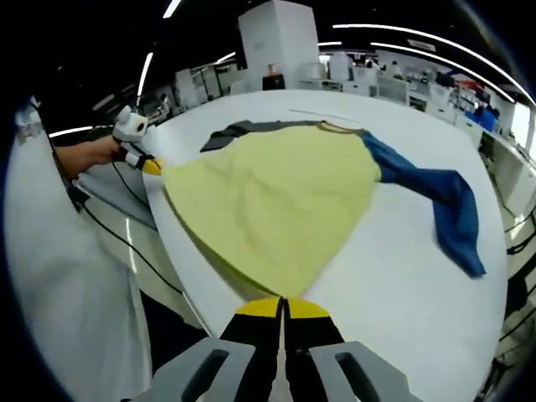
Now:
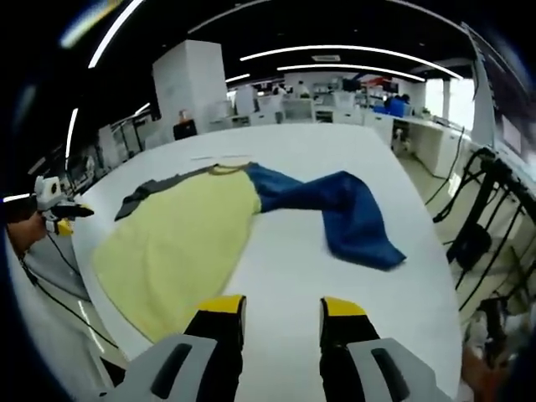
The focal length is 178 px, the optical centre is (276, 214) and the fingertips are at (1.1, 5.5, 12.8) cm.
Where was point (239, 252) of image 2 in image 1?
[360, 214]
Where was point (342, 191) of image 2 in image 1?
[453, 189]
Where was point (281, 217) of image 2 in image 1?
[398, 193]
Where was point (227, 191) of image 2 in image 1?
[341, 150]
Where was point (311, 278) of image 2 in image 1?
[422, 263]
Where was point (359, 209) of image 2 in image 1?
[465, 212]
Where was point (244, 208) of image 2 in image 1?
[365, 173]
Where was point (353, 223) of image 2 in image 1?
[459, 223]
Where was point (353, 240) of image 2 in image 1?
[457, 239]
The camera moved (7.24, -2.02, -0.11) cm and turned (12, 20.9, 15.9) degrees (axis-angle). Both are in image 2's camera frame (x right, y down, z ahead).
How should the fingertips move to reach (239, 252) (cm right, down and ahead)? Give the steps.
In image 1: (360, 214)
Lens distortion: too large to triangulate
Estimated depth ≈ 20.9 cm
Right of the camera ≈ -4.5 cm
Down from the camera ≈ 4.7 cm
Offset = (right, down, depth) − fingertips = (-4.5, 4.7, 20.9) − (1.1, 5.5, 12.8) = (-5.6, -0.8, 8.1) cm
Between the fingers? no
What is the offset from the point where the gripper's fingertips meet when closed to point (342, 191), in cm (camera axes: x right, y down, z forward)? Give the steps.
In image 1: (453, 189)
Lens distortion: too large to triangulate
Estimated depth ≈ 26.0 cm
Right of the camera ≈ 10.2 cm
Down from the camera ≈ -3.5 cm
Offset = (right, down, depth) − fingertips = (10.2, -3.5, 26.0) − (1.1, 5.5, 12.8) = (9.1, -9.0, 13.2) cm
Between the fingers? no
